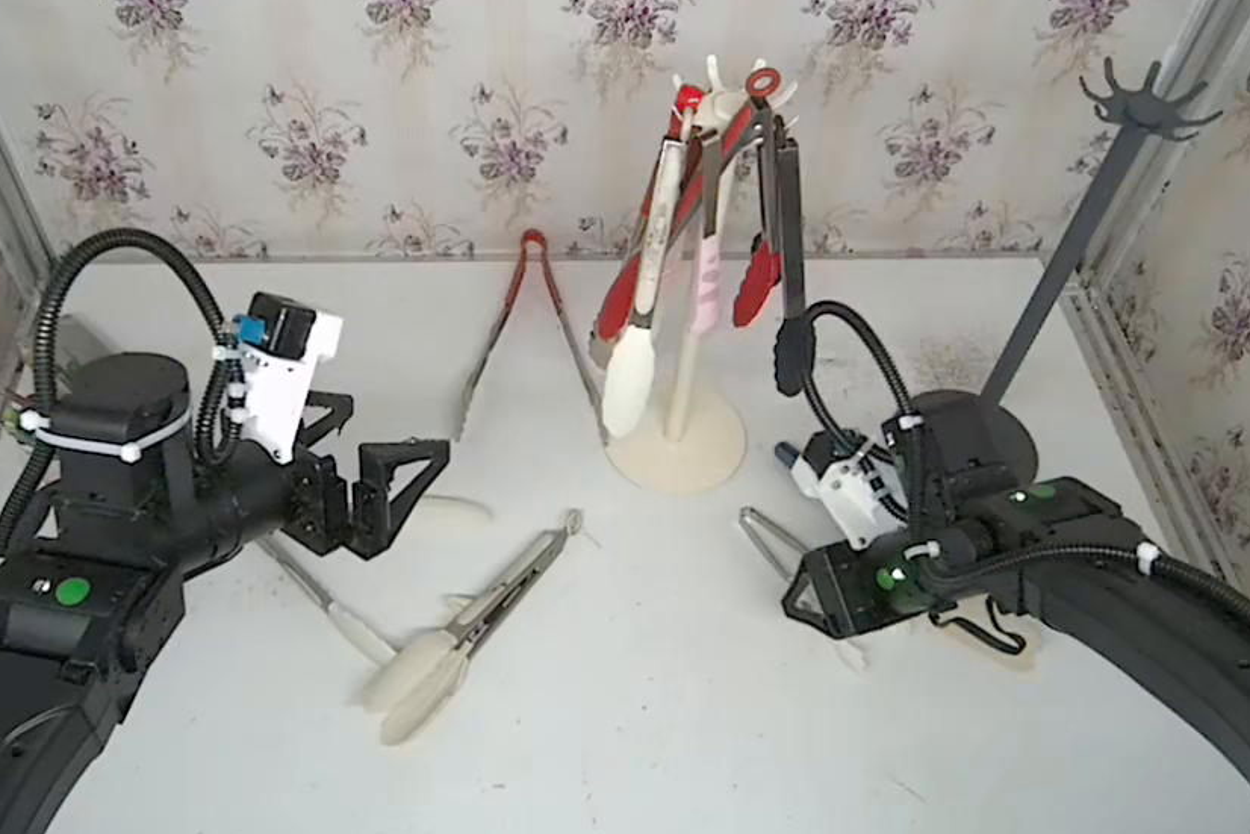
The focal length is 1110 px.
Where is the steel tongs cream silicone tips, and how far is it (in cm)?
(416, 681), 88.1 cm
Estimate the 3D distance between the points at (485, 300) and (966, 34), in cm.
55.6
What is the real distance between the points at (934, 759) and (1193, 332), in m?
0.536
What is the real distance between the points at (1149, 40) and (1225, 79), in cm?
8.0
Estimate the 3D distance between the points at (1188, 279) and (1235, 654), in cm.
74.2
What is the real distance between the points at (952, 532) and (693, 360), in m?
0.353
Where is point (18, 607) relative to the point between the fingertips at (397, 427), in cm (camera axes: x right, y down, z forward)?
-15.1, 7.3, -21.1
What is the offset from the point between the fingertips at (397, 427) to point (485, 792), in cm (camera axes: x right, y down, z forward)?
5.1, 29.2, 13.2
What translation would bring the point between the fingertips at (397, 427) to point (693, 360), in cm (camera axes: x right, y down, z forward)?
23.1, -4.5, 24.9
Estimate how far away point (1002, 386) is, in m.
0.997
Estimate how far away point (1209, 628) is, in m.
0.525
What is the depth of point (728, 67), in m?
1.113
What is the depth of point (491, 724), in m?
0.902
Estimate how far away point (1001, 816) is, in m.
0.872
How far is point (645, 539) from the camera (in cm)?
101.3
